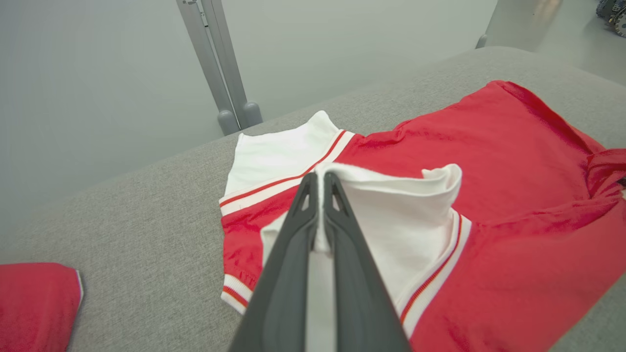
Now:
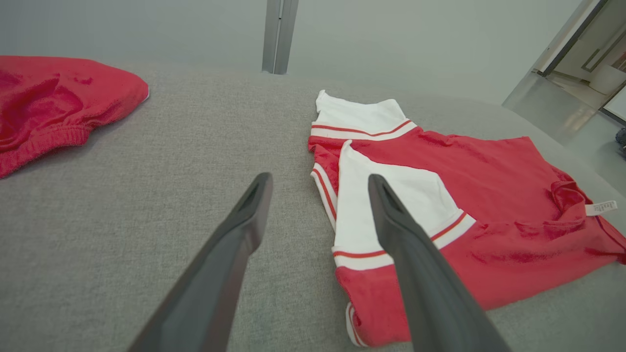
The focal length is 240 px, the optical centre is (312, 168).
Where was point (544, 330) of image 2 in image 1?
out of view
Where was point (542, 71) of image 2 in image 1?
out of view
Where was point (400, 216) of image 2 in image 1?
on the gripper
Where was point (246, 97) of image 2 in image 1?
[214, 217]
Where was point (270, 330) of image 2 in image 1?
out of view
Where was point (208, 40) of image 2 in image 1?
[144, 108]
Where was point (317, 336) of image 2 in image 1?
out of view
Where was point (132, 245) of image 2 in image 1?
out of view
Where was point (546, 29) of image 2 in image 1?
out of view
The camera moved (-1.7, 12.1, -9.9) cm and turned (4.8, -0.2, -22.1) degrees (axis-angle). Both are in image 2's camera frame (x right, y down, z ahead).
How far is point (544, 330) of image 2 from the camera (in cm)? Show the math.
Same point in image 1: out of view, so can't triangulate
Depth ~ 20.1 cm
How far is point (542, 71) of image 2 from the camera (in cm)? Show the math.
Same point in image 1: out of view, so can't triangulate
Depth ~ 346.6 cm
